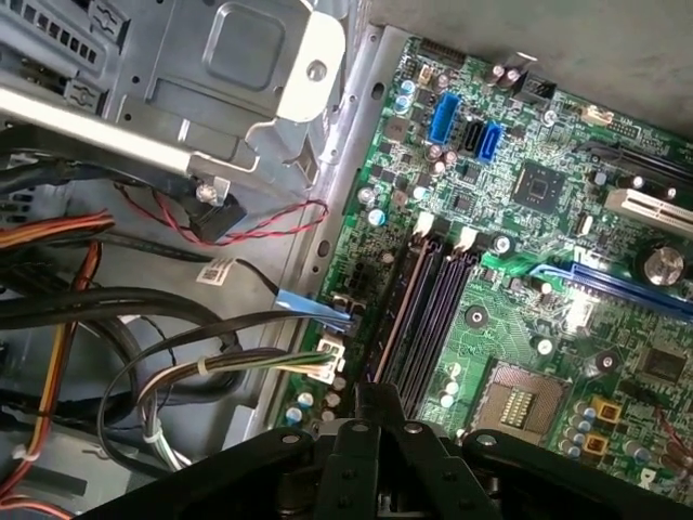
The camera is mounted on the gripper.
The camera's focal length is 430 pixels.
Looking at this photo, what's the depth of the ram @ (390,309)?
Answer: It's about 0.206 m away.
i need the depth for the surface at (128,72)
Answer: Around 0.213 m.
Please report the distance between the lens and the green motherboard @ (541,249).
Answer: 0.217 m, roughly.
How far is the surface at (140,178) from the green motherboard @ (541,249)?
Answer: Around 0.185 m, point to point.
